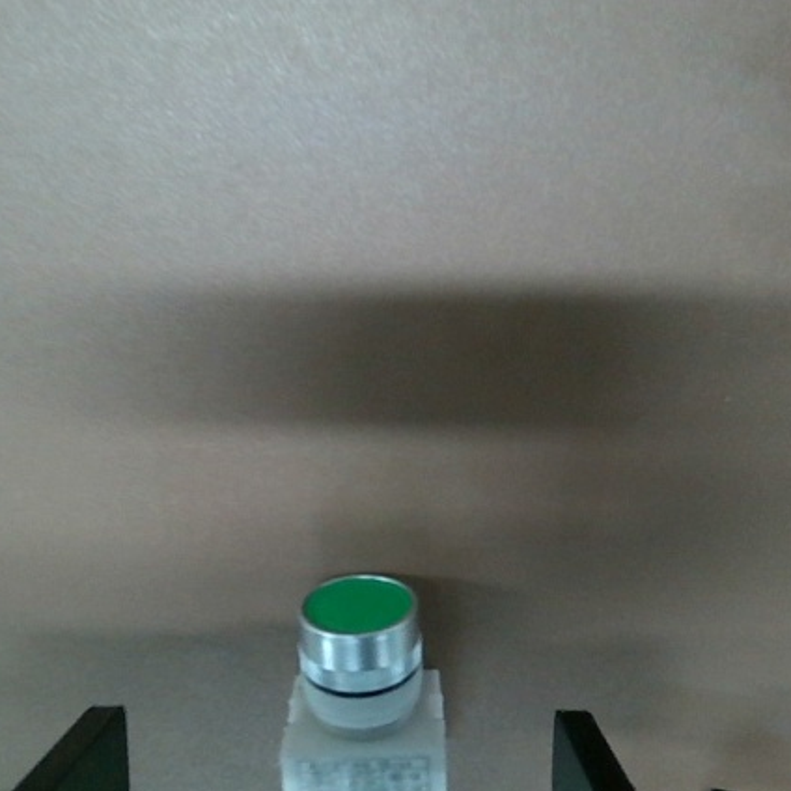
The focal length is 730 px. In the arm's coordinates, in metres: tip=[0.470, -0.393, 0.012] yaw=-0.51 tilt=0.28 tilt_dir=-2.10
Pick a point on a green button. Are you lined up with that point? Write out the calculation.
Green button: at (359, 715)
Going straight down, the gripper lands at: (342, 725)
Error right in the picture ≈ 0.003 m
Error up in the picture ≈ 0.004 m
Picture right, in the arm's axes = (cos(yaw), sin(yaw)) = (cos(-0.51), sin(-0.51)) = (0.873, -0.488)
Picture up, in the arm's axes = (-sin(yaw), cos(yaw)) = (0.488, 0.873)
Move = error right × picture right + error up × picture up = 0.003 × (0.873, -0.488) + 0.004 × (0.488, 0.873) = (0.005, 0.002) m
New position = tip + move = (0.470, -0.393) + (0.005, 0.002) = (0.475, -0.391) m
Distance to move = √(0.005² + 0.002²) = 0.005 m
Lined up (within 0.02 m)? 0.005 < 0.02, so yes
